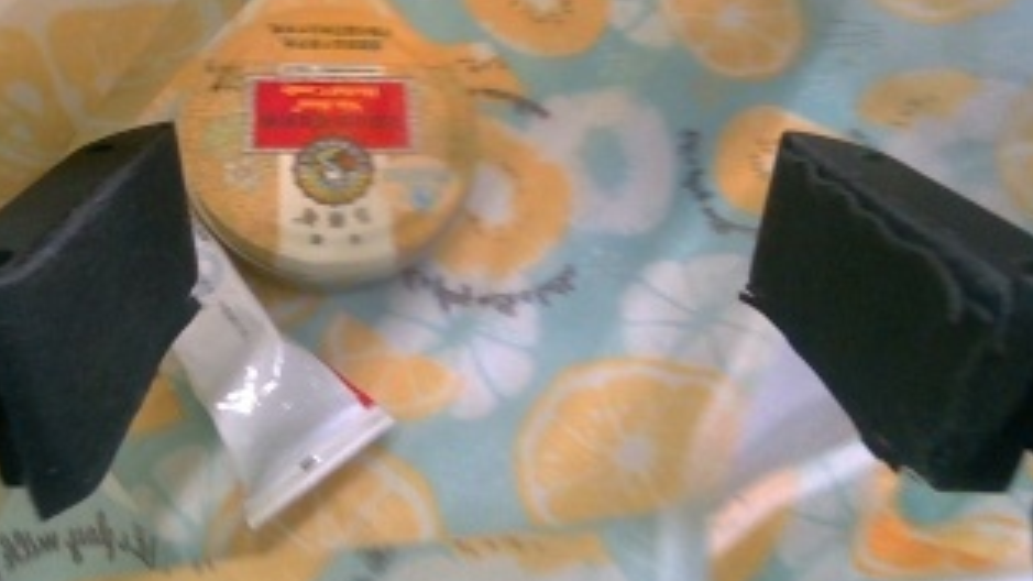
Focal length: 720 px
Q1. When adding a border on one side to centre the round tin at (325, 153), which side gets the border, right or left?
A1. left

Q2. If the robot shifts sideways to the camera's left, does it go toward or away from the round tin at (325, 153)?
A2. toward

